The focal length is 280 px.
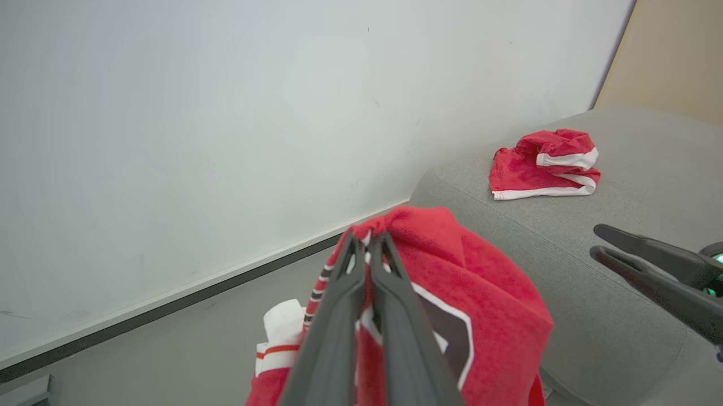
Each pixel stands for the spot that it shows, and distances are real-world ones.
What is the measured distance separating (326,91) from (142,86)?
0.354m

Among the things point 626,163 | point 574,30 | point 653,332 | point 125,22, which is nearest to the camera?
point 653,332

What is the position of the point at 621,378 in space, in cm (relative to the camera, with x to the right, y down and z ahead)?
(38.5, 24.4, 38.5)

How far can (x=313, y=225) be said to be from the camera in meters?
0.815

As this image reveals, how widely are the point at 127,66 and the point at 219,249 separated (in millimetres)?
426

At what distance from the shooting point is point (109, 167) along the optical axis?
498mm

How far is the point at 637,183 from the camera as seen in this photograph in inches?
20.64

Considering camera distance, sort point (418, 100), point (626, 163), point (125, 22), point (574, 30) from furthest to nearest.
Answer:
point (574, 30), point (418, 100), point (626, 163), point (125, 22)

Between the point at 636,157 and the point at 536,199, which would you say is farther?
the point at 636,157

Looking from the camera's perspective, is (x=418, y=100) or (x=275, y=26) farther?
(x=418, y=100)

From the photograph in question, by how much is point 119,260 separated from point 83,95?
1.133 feet

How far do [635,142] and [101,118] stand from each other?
1.167 meters

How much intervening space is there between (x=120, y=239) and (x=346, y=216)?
1.821ft

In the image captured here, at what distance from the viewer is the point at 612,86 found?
45.60 inches

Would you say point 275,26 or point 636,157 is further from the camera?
point 636,157

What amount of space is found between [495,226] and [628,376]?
293 mm

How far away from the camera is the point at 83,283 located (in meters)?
0.568

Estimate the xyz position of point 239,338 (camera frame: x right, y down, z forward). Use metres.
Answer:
(-0.301, 0.306, 0.670)

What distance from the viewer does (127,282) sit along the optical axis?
0.618 m

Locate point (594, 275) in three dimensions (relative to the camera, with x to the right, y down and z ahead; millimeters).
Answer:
(355, 93, 408)

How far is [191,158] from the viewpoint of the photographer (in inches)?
22.22

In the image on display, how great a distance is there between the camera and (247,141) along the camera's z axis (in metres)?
0.604

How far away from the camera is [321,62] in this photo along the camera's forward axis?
0.600 meters
